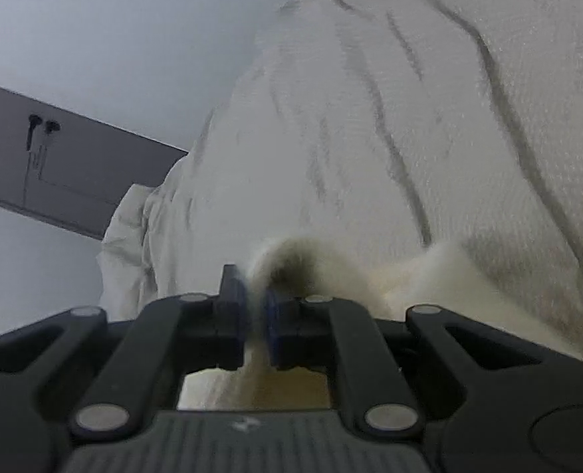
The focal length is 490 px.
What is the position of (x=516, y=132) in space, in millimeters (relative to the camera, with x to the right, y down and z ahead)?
(110, -47, 221)

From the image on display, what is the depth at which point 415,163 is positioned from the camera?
28.5 centimetres

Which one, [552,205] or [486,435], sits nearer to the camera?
[486,435]

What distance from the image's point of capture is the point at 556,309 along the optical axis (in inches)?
7.09

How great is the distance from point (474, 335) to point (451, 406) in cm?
2.0

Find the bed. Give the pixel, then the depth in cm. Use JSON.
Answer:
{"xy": [574, 46], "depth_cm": 19.2}

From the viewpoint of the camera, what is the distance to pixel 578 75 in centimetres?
18.9

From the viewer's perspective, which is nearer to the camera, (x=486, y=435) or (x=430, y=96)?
(x=486, y=435)

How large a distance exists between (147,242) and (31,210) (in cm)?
155.5

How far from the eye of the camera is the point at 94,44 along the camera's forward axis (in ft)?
4.001

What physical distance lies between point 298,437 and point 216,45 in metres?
1.281

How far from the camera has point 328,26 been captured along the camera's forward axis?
45.1 cm

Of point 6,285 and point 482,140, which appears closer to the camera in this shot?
point 482,140

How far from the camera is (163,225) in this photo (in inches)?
34.61

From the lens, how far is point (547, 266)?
18.9cm

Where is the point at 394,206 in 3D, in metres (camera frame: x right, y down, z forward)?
(0.060, -0.017, 0.286)

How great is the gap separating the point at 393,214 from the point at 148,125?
1.389 m

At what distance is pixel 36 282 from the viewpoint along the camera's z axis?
2157 millimetres
